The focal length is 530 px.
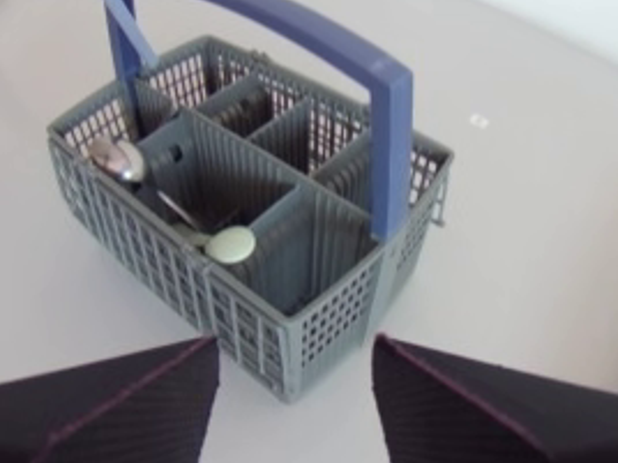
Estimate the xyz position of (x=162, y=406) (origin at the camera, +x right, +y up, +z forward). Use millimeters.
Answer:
(-23, -28, 77)

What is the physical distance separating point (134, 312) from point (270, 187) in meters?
0.145

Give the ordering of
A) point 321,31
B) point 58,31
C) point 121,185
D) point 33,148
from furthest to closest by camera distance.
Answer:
point 58,31 > point 33,148 > point 121,185 > point 321,31

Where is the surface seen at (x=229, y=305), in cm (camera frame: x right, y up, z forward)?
(-3.9, -3.7, 25.6)

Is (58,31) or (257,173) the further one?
(58,31)

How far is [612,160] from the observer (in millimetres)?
476

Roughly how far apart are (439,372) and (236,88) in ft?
1.015

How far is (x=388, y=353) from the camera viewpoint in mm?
101

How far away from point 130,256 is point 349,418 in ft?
0.566

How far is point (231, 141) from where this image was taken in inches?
11.99

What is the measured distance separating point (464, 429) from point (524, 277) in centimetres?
34.8

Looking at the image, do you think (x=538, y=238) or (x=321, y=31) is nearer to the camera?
(x=321, y=31)

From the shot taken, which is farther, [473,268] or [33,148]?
[33,148]

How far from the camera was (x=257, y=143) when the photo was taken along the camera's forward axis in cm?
32.1

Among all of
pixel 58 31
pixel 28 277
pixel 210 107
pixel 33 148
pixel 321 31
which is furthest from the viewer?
pixel 58 31

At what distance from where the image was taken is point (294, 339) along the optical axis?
23.8cm

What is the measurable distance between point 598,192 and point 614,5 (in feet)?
1.010

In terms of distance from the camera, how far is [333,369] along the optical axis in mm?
332

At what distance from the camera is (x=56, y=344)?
342 millimetres

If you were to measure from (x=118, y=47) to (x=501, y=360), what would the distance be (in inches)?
13.26

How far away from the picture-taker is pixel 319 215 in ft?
0.959

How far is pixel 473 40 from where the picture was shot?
0.614 meters

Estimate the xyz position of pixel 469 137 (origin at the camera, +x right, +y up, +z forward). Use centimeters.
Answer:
(15.6, 9.1, 49.0)
